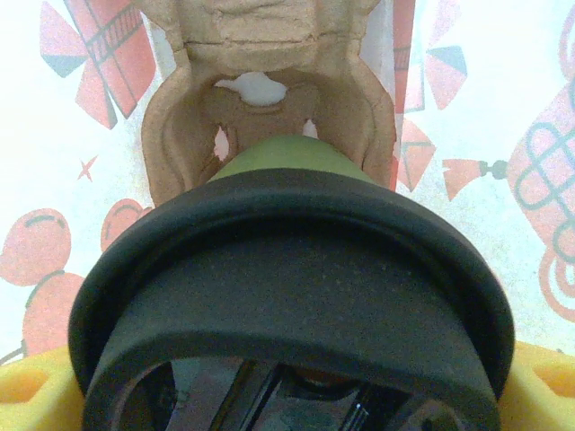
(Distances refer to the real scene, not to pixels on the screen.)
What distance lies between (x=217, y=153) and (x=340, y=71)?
2.64 inches

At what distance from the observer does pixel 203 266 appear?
59 mm

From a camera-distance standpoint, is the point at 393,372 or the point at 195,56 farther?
the point at 195,56

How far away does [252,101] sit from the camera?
0.154 meters

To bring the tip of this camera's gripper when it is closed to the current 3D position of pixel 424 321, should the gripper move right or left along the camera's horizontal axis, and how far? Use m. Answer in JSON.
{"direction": "right", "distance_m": 0.021}

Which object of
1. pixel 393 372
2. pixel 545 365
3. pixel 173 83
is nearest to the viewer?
pixel 393 372

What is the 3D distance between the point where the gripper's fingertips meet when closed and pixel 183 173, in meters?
0.095

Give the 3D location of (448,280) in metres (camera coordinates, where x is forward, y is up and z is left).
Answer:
(0.068, -0.012, -0.032)

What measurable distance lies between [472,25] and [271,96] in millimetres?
97

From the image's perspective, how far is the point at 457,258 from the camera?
0.062 metres

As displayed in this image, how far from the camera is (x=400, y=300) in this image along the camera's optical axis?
0.056 metres

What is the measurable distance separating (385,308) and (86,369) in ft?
0.204

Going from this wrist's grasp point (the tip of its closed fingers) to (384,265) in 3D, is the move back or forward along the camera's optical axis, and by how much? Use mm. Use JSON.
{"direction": "back", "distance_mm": 33}

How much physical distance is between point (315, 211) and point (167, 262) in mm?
29

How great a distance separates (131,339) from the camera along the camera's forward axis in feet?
0.177

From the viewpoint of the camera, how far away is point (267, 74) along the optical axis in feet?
0.487

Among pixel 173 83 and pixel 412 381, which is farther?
pixel 173 83

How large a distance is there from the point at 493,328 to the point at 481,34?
0.485ft

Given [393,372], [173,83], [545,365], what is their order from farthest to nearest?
[173,83] → [545,365] → [393,372]

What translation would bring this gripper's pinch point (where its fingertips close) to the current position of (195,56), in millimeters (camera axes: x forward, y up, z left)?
(45, 98, 36)

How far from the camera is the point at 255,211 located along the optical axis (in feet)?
0.199

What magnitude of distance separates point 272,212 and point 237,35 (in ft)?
0.331

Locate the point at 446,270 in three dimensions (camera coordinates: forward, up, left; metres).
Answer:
(0.067, -0.010, -0.031)

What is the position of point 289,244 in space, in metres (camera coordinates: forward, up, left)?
(0.059, -0.005, -0.001)

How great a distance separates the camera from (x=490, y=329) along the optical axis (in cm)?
6.9

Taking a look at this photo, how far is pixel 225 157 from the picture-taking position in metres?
0.168

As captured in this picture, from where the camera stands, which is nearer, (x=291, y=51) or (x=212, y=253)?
(x=212, y=253)
